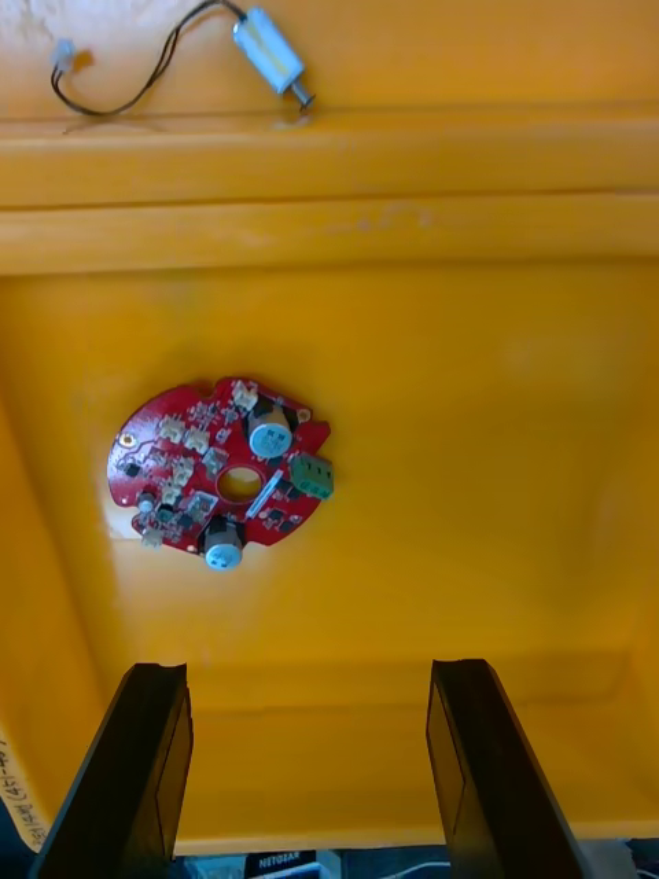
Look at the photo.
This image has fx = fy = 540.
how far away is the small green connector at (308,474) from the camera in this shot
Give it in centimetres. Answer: Roughly 22.0 cm.
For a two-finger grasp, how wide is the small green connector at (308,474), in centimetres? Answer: 1.9 cm or so.
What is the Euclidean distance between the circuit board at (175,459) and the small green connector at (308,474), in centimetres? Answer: ~5.4 cm
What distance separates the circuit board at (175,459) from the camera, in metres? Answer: The depth is 0.216 m.
